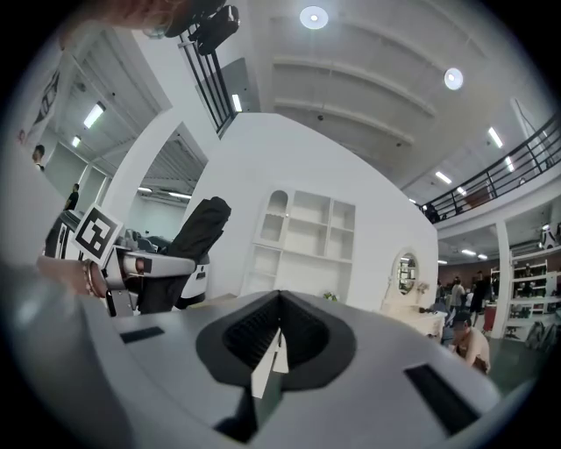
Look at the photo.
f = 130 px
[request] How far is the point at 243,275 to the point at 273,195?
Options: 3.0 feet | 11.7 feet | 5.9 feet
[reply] 3.0 feet
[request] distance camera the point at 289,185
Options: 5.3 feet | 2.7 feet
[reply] 5.3 feet
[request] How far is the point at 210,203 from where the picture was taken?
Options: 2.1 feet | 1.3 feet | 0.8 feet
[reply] 0.8 feet
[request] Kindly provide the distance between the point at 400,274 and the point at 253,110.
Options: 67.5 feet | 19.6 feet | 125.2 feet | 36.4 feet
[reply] 19.6 feet
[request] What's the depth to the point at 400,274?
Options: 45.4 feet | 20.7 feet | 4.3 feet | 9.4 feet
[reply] 4.3 feet
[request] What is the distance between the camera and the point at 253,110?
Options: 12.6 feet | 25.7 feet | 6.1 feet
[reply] 12.6 feet
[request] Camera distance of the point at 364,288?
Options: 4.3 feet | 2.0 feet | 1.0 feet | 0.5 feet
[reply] 4.3 feet
